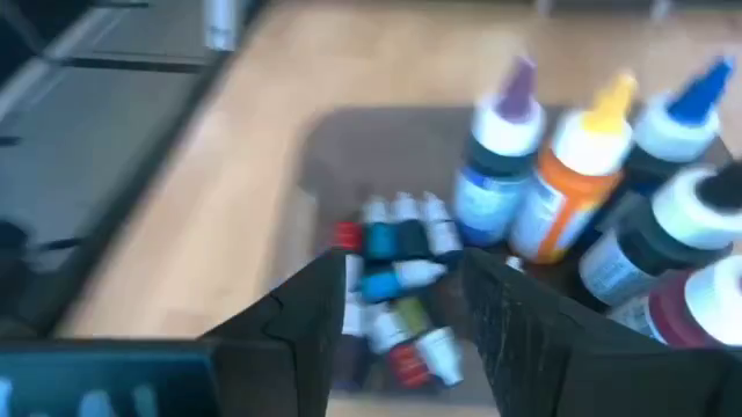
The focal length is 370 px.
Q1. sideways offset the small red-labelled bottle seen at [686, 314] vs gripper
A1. 9.0 centimeters to the right

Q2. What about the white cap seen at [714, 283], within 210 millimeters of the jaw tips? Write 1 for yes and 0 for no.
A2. 1

